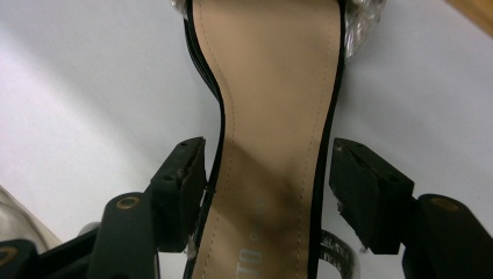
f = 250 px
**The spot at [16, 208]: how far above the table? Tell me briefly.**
Its height is 0.0cm.

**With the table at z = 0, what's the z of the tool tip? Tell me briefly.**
The tips are 3.5cm up.

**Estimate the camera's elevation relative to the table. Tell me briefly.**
It's 14.7cm up.

